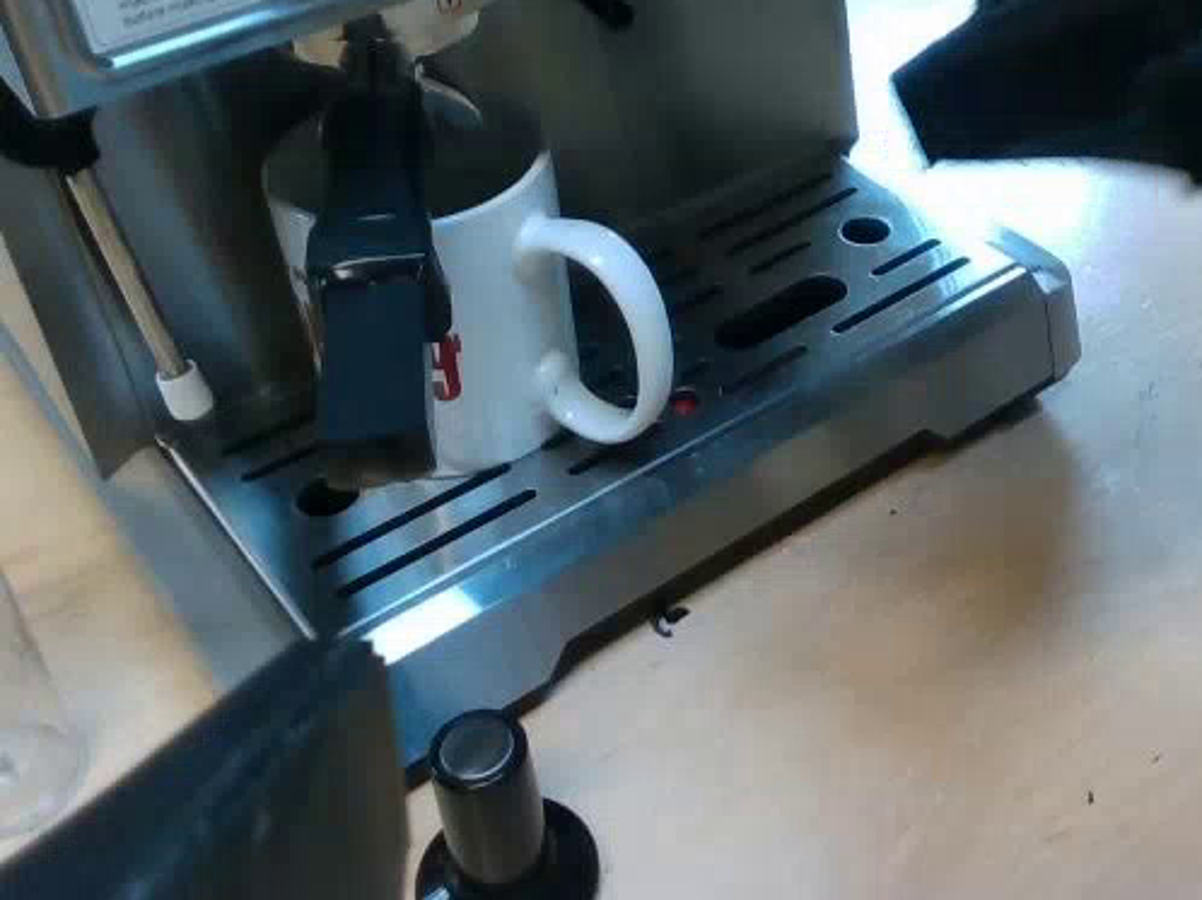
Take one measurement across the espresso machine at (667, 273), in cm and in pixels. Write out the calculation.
Actual span ≈ 34.4 cm
Opposite edges: (20, 273), (1065, 273)
Span in pixels = 1065 - 20 = 1045 px
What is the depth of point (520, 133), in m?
0.432
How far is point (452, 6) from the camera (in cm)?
36.1
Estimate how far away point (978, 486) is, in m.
0.534
